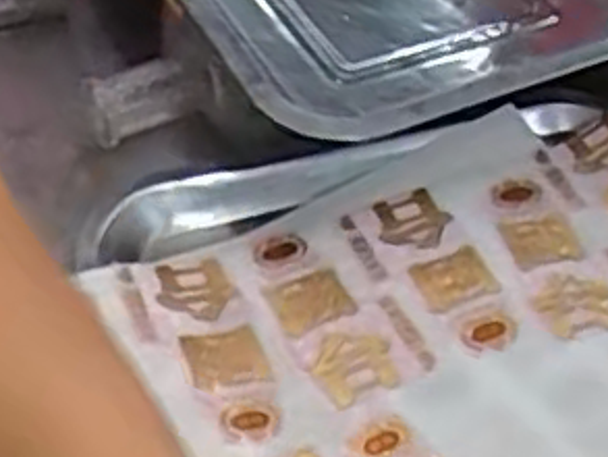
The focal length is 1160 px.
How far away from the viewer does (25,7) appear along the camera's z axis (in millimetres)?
588

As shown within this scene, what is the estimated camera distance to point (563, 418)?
1.437 ft

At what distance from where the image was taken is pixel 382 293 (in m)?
0.475

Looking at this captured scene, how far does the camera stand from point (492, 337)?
460 mm

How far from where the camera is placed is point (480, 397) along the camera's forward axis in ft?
1.458

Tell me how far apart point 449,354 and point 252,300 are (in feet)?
0.262

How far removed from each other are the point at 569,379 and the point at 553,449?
3.6 cm

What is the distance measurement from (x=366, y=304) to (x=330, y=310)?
0.015 m

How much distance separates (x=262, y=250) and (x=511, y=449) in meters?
0.129

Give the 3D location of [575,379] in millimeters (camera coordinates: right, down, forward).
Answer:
(105, 57, 454)

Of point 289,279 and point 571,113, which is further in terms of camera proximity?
point 571,113

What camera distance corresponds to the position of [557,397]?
1.464 feet

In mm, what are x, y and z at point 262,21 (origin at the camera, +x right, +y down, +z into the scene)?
(-19, -95, 528)

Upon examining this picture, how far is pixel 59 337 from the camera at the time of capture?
0.234 meters

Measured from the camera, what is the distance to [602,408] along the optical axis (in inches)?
17.50

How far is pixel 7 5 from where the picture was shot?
1.940ft

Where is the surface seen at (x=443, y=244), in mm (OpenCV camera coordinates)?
(59, 6, 493)

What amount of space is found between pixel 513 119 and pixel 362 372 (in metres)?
0.152

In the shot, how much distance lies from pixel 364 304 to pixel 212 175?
86 mm
